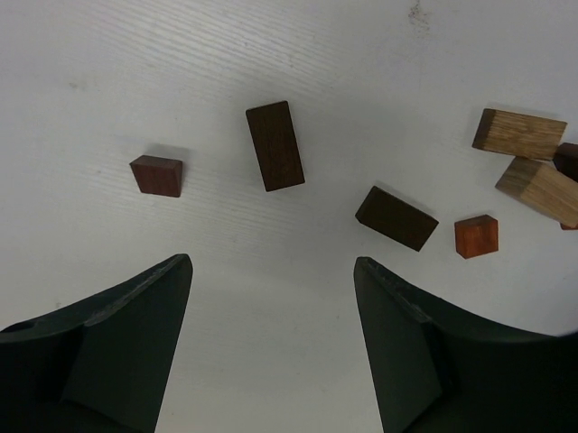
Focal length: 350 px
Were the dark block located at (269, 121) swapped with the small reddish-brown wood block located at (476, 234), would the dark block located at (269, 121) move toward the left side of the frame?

no

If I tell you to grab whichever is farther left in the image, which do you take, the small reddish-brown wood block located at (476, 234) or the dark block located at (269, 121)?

the dark block

